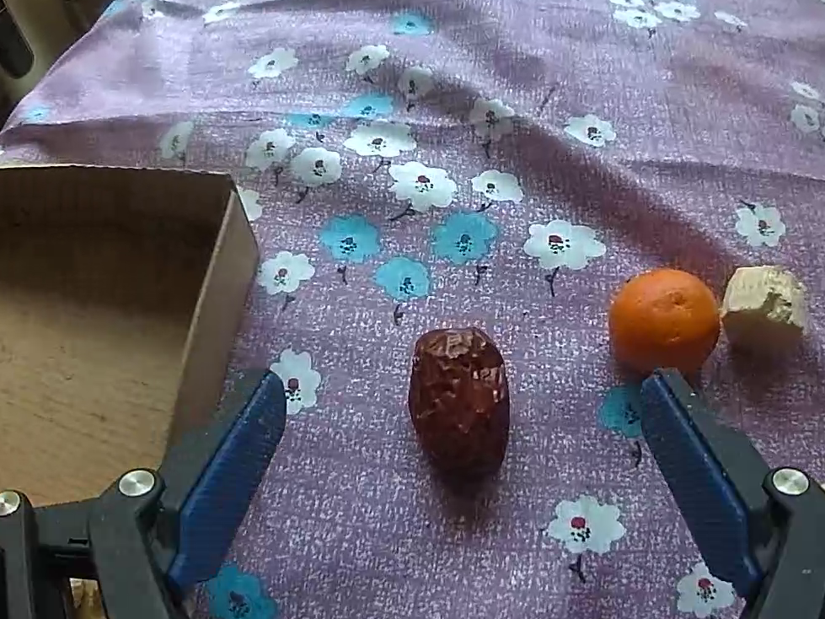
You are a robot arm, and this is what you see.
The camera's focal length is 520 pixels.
- Toward the cardboard box at pixel <45, 324>: must the orange at pixel <664, 316> shift left or right in the frame?
- Left.
- Left or right: which way does the orange at pixel <664, 316> travel to reach the wrinkled dark red date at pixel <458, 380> in this shot?
- Left.
- I need to know whether the wrinkled dark red date is too wide for fingers that open to 5 cm. Is it? Write 1 for yes and 0 for no.
- 0
